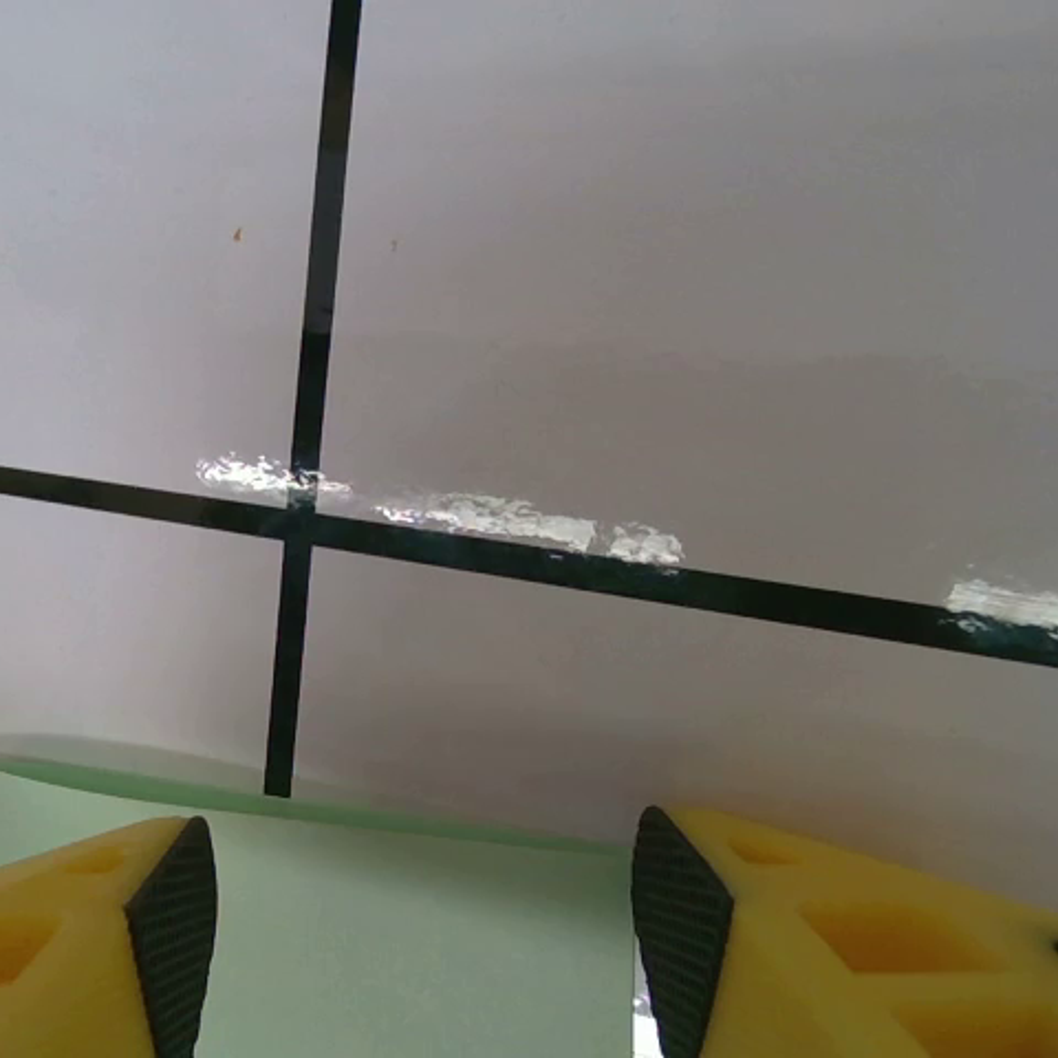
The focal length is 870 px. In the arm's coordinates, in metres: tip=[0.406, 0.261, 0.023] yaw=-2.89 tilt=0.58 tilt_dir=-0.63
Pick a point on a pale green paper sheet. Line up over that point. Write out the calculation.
Pale green paper sheet: pixel (393, 942)
Where the gripper would land: (455, 829)
Gap right in the picture: about -0.009 m
Gap up in the picture: about -0.015 m
Picture right, in the arm's axes = (cos(yaw), sin(yaw)) = (cos(-2.89), sin(-2.89)) = (-0.969, -0.249)
Picture up, in the arm's axes = (-sin(yaw), cos(yaw)) = (0.249, -0.969)
Move = gap right * picture right + gap up * picture up = -0.009 * (-0.969, -0.249) + (-0.015) * (0.249, -0.969) = (0.005, 0.017) m
New position = tip + move = (0.406, 0.261) + (0.005, 0.017) = (0.411, 0.278) m
Length of the move = sqrt(0.005^2 + 0.017^2) = 0.018 m
Lined up already (within 0.02 m)? 0.018 < 0.02, so yes
